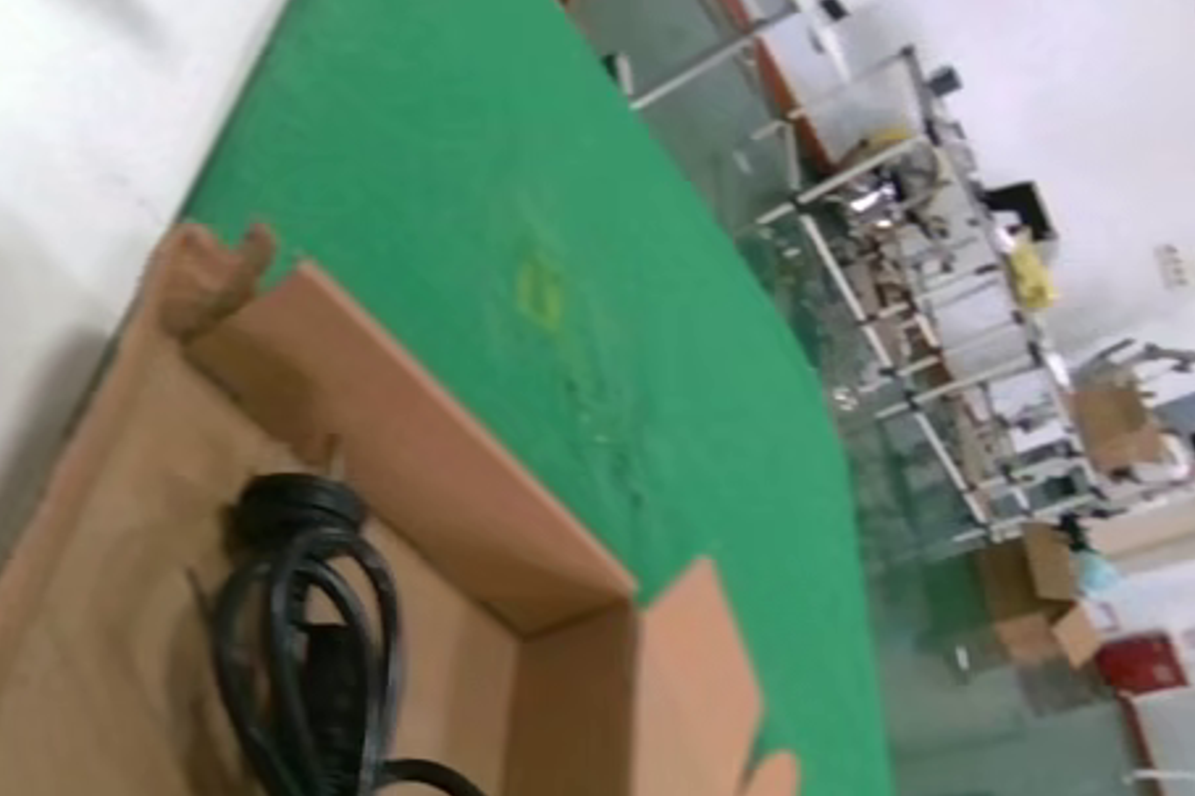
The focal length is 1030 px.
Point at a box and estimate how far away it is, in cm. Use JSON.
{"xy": [1038, 610], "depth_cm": 479.3}
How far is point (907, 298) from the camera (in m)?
4.506
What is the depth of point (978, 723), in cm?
398.7
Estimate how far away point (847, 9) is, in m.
2.704
